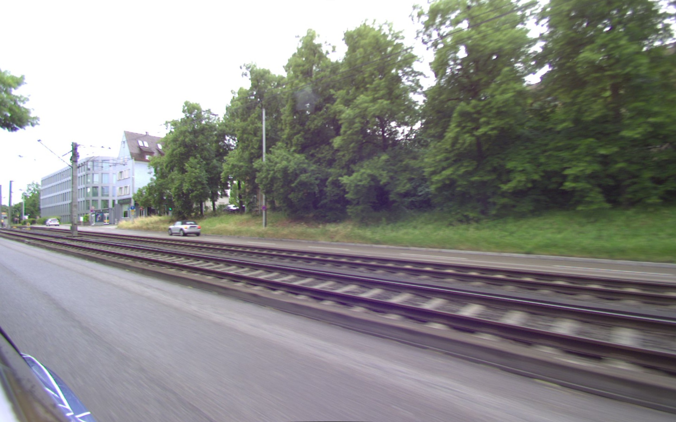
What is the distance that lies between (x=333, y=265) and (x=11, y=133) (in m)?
10.6

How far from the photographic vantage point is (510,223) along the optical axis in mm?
19055

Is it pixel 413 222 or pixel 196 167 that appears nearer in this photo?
pixel 413 222

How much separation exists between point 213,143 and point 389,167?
27.8 metres

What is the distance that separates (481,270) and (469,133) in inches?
476

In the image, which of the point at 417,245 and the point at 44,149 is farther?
the point at 44,149

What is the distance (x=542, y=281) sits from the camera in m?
8.40

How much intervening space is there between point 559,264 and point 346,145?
56.5 ft

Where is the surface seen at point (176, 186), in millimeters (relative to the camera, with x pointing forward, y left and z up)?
(41721, 18548, 2656)

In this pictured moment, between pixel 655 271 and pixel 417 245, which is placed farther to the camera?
pixel 417 245

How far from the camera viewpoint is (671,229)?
14321 millimetres

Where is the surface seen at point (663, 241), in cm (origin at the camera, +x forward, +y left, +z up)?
(1342, -1263, -118)

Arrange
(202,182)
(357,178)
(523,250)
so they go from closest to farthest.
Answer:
1. (523,250)
2. (357,178)
3. (202,182)

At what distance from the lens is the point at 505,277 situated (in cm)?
889

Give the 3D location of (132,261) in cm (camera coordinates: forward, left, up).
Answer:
(1191, 680, -172)

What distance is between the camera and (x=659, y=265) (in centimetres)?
1250

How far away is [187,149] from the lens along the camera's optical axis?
46316mm

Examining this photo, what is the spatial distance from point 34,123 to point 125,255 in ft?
19.9

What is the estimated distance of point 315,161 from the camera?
2850cm

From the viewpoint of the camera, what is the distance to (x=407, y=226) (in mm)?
22625

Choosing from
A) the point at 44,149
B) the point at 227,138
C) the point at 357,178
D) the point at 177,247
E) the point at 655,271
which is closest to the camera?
the point at 655,271

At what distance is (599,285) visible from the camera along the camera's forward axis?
25.1ft

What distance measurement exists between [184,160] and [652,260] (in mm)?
42991
